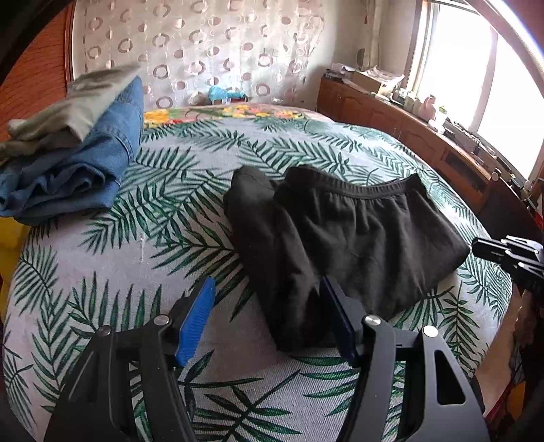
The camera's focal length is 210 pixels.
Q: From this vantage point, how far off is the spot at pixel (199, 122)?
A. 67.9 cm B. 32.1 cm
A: B
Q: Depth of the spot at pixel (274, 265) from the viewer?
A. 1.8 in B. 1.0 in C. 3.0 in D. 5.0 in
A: D
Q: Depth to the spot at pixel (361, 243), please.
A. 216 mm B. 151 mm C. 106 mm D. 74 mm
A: B
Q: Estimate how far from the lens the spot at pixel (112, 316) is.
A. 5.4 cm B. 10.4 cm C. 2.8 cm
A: B
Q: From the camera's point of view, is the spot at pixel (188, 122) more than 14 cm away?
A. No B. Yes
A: B
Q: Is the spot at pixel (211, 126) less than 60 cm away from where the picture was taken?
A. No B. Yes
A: B
